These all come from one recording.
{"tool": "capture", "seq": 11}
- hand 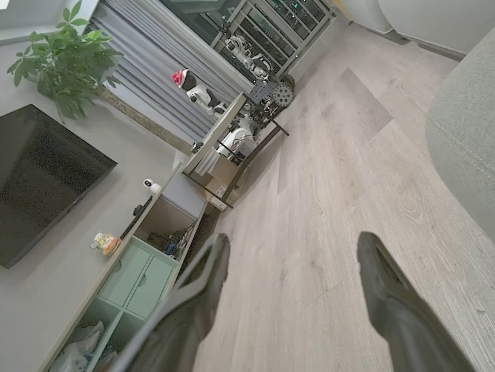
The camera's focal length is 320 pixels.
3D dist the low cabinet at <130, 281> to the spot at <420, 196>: 1.54 meters
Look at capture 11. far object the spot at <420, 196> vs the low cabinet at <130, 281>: The low cabinet at <130, 281>
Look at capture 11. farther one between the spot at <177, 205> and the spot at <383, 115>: The spot at <177, 205>
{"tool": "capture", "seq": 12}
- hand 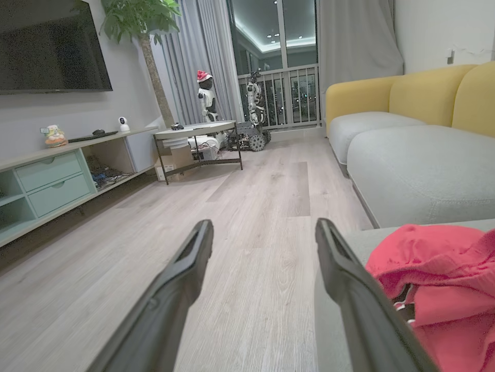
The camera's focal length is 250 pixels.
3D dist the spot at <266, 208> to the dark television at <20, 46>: 1.95 meters
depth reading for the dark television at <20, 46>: 1.73 meters
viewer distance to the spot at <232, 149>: 3.54 meters
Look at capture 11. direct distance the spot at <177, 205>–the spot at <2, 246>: 0.98 meters
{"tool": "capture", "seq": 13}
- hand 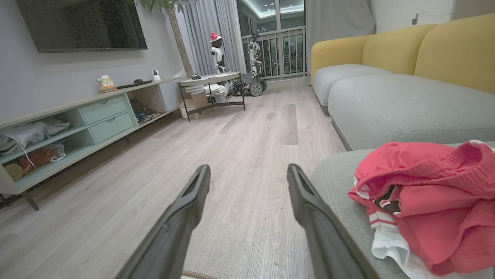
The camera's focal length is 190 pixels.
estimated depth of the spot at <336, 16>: 3.02 meters
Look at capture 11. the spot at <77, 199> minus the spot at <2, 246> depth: 0.48 meters
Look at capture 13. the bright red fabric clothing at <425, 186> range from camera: 0.22 meters
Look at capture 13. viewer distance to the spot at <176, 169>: 1.29 meters
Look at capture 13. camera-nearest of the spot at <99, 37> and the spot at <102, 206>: The spot at <102, 206>
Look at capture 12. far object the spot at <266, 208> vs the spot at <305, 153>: The spot at <305, 153>
